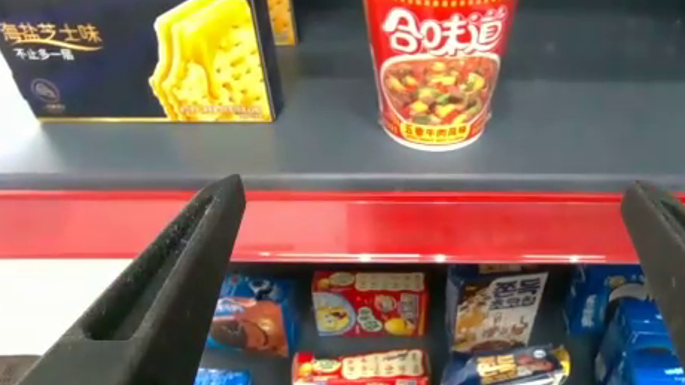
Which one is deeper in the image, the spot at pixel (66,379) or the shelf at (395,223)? The shelf at (395,223)
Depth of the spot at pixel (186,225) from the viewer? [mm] 109 mm
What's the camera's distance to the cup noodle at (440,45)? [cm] 25 cm
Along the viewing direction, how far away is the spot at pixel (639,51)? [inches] 15 in
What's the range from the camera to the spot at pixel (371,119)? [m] 0.32 m
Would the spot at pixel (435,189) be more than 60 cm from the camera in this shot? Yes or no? No
